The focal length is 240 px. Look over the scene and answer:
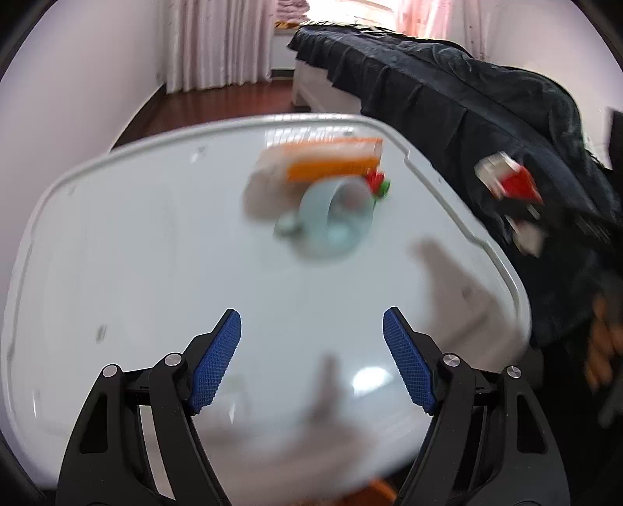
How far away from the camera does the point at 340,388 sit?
0.477 ft

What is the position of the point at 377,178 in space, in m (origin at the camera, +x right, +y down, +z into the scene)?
(0.066, -0.077, 0.233)

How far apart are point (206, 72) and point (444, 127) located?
1.743 metres

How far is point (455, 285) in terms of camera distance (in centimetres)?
20.9

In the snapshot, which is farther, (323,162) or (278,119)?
(278,119)

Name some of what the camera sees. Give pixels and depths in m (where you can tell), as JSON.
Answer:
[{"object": "table", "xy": [136, 253], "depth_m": 0.181}, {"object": "orange bin", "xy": [379, 487]}, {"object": "pale blue cup", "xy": [335, 218], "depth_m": 0.223}]

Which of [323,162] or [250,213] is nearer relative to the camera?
[323,162]

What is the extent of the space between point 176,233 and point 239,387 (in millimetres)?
150

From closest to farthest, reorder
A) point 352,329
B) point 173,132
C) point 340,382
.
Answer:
point 340,382
point 352,329
point 173,132

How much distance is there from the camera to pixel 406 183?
0.968ft

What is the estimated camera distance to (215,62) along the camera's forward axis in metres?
1.193

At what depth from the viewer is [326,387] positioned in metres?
0.145

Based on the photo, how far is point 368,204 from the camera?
206mm

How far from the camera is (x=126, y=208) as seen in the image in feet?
0.681

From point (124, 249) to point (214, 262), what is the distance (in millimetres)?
102

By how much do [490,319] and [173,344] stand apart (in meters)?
0.289

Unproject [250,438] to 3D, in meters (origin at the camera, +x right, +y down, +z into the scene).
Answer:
(-0.041, 0.120, 0.117)

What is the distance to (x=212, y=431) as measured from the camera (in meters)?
0.114
